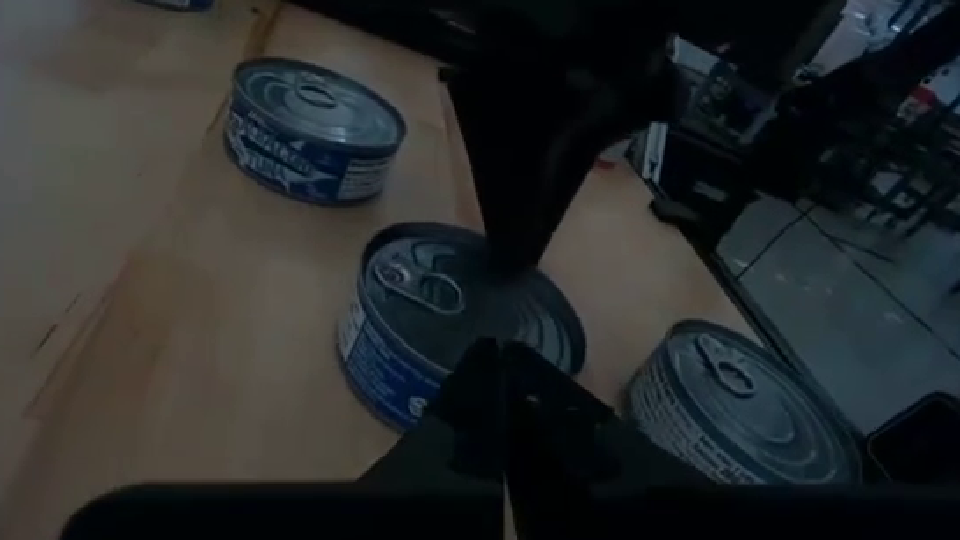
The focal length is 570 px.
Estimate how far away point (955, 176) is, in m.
3.525
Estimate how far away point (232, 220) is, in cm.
23.1
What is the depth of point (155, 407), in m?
0.155
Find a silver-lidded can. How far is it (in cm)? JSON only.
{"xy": [725, 407], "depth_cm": 21.3}
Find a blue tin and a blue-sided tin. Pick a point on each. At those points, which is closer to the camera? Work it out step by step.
Blue tin: pixel (315, 134), depth ≈ 24.7 cm
Blue-sided tin: pixel (431, 303), depth ≈ 19.3 cm
Depths: 19.3 < 24.7
Closer: blue-sided tin
